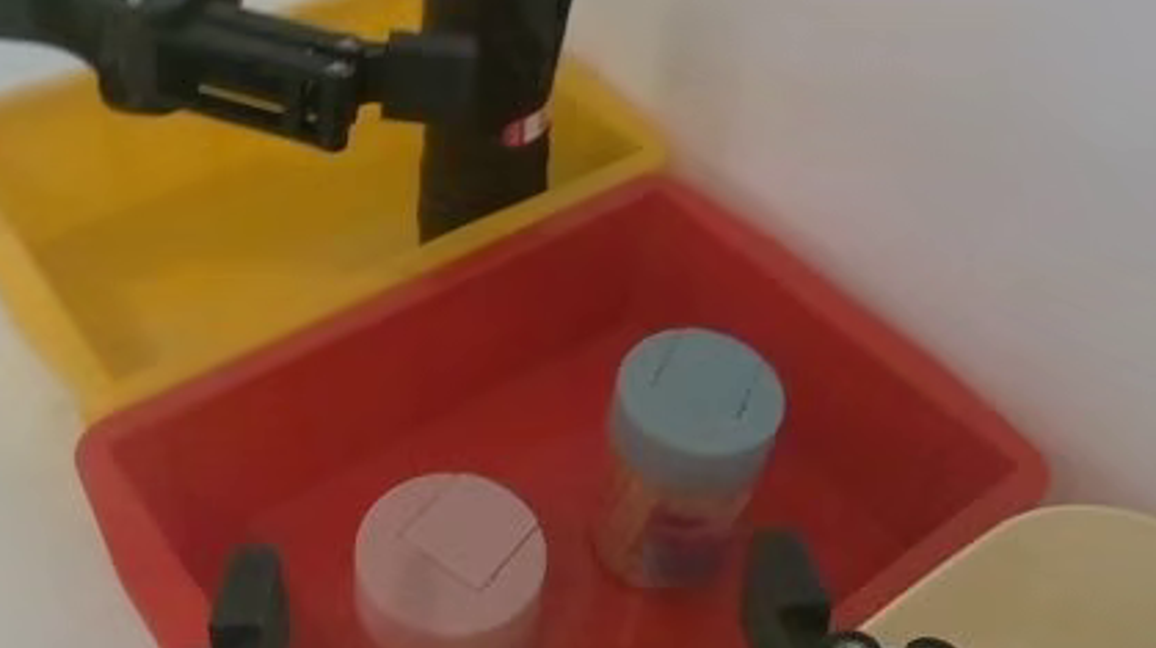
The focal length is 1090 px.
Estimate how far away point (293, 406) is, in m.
0.355
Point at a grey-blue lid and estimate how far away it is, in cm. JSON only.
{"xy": [696, 414], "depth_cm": 31.3}
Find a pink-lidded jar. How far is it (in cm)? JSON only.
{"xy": [451, 547], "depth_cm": 27.8}
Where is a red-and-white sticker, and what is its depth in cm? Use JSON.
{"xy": [517, 133], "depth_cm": 38.7}
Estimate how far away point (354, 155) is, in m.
0.510
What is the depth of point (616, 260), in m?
0.418
